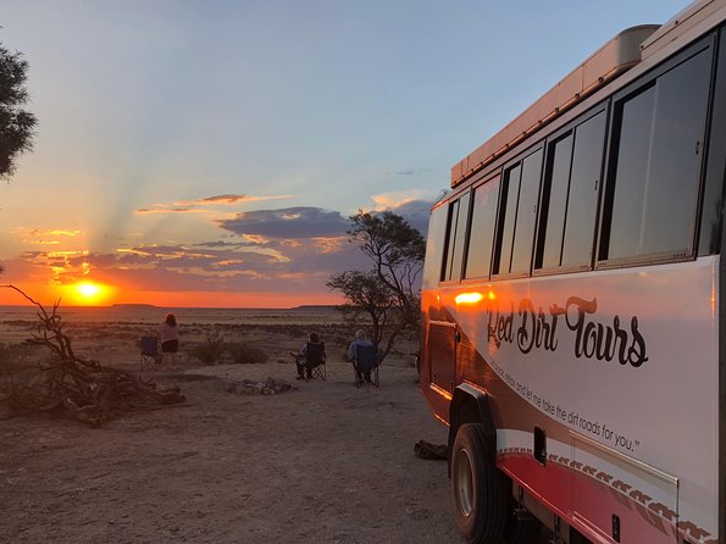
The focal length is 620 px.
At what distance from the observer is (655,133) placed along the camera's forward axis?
273 cm

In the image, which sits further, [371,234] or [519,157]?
[371,234]

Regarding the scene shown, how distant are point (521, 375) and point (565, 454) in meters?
0.72

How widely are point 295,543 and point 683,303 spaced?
4.08 m

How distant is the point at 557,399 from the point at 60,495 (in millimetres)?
5559

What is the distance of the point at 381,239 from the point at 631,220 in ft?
63.2

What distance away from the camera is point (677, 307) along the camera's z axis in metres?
2.28

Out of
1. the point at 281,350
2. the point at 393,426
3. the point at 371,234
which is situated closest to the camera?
the point at 393,426

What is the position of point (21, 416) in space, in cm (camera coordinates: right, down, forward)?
(-583, 247, 1050)

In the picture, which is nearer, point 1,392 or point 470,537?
point 470,537

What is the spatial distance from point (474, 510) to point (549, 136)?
291cm

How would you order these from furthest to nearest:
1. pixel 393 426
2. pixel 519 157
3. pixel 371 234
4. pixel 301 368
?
1. pixel 371 234
2. pixel 301 368
3. pixel 393 426
4. pixel 519 157

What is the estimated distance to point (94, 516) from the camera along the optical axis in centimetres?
588

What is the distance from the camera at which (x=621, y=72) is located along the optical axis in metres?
3.06

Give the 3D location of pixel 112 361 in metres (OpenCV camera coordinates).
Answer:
(-9.00, 3.23, 22.15)

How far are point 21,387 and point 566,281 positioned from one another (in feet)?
37.5

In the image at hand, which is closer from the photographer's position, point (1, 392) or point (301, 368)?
point (1, 392)

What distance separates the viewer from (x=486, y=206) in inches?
206

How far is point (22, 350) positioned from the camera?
2514 centimetres

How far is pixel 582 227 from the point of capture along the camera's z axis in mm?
3299

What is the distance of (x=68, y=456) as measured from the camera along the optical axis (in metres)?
8.16

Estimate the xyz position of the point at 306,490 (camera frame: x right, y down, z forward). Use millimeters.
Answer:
(-612, 2389, 6717)

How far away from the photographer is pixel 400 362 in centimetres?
2391
